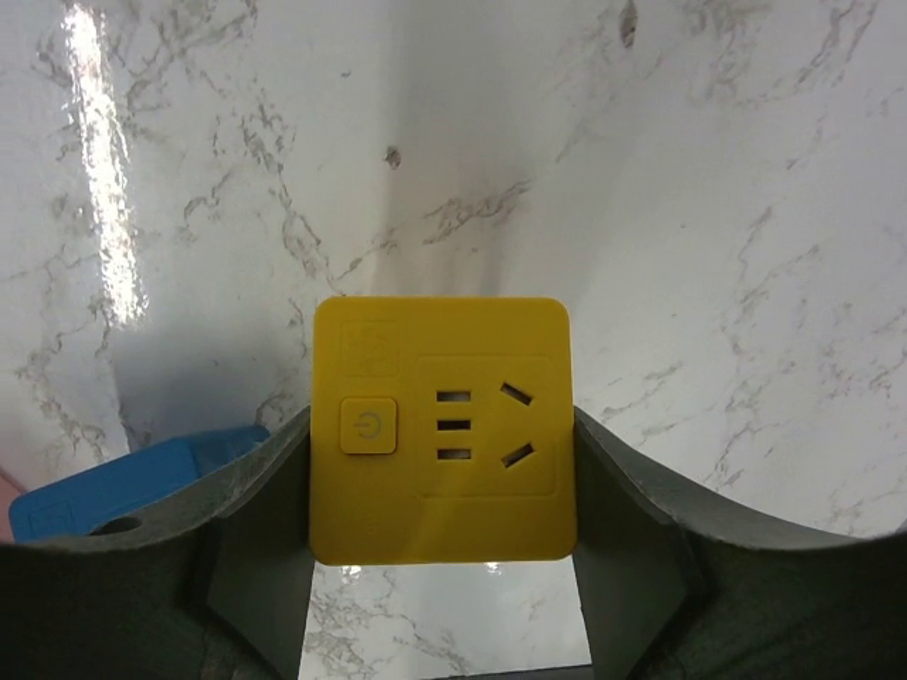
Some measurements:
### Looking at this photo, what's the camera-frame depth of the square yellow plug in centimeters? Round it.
Estimated at 12 cm.

